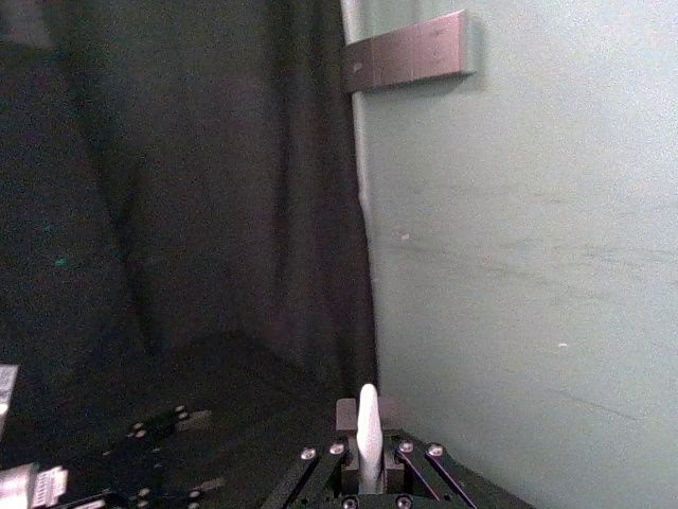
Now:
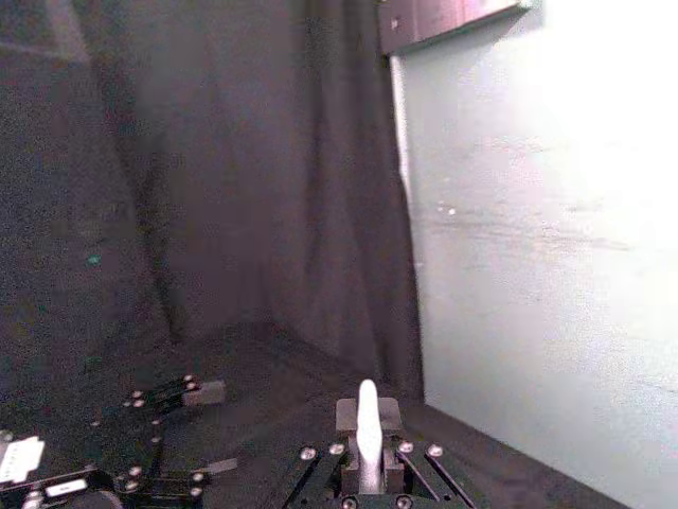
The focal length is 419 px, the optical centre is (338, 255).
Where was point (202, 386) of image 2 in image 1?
[193, 415]
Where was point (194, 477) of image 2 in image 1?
[191, 494]
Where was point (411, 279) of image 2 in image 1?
[369, 294]
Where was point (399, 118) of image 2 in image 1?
[361, 149]
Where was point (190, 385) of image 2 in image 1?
[182, 415]
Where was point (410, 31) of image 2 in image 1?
[370, 76]
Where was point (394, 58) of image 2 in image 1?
[356, 97]
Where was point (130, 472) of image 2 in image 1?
[140, 493]
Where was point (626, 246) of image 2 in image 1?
[546, 280]
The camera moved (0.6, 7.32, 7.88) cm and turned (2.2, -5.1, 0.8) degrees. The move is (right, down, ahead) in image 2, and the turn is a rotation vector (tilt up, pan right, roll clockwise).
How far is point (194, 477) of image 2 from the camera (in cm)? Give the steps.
Same point in image 1: (191, 494)
Lens distortion: small
Corrected for the turn = (191, 494) rotated by (-2.2, 5.1, -0.8) degrees = (232, 511)
Parallax in x = 232 − 194 = 38 px
Pixels from centre = 232 − 338 = -106 px
Depth = (focal length × move right − pixels from centre × move ahead) ÷ parallax = (419 × 0.6 − (-106) × 7.88) ÷ 38 = (251.4 − (-835.28)) ÷ 38 = 1086.68 ÷ 38 = 28.6 cm
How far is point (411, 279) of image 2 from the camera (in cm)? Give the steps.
Same point in image 1: (369, 294)
Lens distortion: small
Corrected for the turn = (369, 294) rotated by (-2.2, 5.1, -0.8) degrees = (408, 310)
Parallax in y = 310 − 279 = 31 px
Pixels from centre = 310 − 255 = 55 px
Depth = (focal length × move down − pixels from centre × move ahead) ÷ parallax = (419 × 7.32 − 55 × 7.88) ÷ 31 = (3067.08 − 433.4) ÷ 31 = 2633.68 ÷ 31 = 85.0 cm
